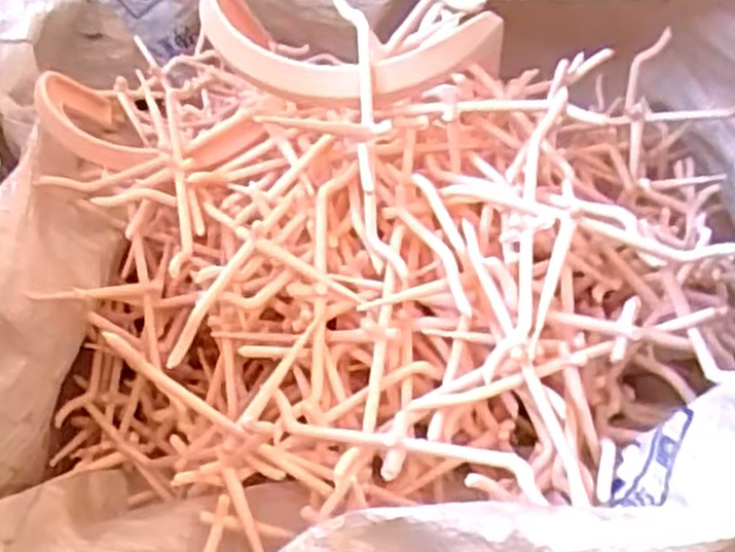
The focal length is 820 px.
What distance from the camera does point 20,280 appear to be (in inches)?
16.28

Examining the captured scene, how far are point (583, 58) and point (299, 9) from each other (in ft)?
0.781

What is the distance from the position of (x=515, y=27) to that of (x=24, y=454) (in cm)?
40.2

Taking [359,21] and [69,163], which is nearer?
[359,21]

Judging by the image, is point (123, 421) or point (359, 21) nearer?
point (359, 21)

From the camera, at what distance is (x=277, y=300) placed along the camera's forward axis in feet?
1.454

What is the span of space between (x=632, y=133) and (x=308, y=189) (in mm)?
221

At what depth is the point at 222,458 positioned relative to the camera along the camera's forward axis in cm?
38.9

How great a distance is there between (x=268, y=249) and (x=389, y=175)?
0.077 meters

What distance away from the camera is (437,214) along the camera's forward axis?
0.424 m

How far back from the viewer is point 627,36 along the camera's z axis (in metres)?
0.524

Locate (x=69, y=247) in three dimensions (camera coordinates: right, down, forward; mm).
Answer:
(-179, -17, 479)

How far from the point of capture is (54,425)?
51.6cm

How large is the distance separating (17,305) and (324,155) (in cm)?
17.8

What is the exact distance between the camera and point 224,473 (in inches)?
15.45

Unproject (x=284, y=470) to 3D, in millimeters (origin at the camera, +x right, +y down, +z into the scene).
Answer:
(-40, 94, 388)

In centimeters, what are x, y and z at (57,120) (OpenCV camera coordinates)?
(-19.2, -9.5, 49.7)

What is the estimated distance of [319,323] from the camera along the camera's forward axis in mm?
412

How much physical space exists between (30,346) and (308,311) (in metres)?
0.150

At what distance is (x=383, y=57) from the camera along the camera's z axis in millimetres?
416
